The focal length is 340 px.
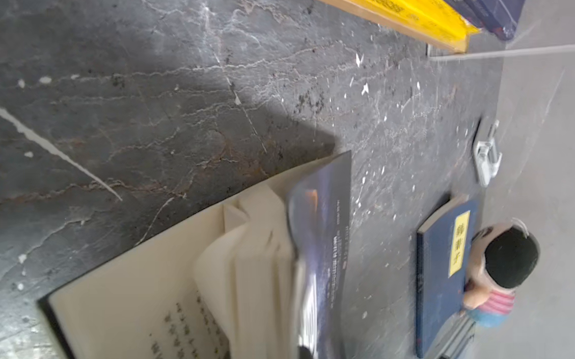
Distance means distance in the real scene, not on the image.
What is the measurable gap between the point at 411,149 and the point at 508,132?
45.1 centimetres

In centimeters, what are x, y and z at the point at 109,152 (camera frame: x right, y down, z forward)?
(-7.4, -1.1, 13.7)

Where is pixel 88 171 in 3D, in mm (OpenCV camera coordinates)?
(-79, -3, 131)

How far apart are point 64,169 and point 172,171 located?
1.81 inches

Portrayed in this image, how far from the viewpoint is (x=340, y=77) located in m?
0.26

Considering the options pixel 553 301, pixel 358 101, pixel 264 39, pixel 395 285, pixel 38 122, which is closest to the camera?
pixel 38 122

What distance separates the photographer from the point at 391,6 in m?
0.21

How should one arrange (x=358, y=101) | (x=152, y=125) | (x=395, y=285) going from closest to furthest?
(x=152, y=125)
(x=358, y=101)
(x=395, y=285)

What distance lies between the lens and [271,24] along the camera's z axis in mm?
196

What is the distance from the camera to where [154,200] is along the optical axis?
15.5 cm

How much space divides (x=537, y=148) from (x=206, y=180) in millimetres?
723

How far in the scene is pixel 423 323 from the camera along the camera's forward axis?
465mm

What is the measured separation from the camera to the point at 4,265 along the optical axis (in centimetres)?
11.5

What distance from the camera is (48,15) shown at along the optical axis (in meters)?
0.11

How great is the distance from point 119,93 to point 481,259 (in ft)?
1.98

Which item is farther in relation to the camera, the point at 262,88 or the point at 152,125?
the point at 262,88

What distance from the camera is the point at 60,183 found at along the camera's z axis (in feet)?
0.41

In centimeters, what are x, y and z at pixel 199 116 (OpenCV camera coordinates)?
(-4.4, -2.9, 16.7)

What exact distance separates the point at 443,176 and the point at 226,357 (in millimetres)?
451

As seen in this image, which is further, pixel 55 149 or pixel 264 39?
pixel 264 39

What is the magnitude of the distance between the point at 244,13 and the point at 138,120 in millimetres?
80

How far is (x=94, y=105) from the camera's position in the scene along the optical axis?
0.13 meters
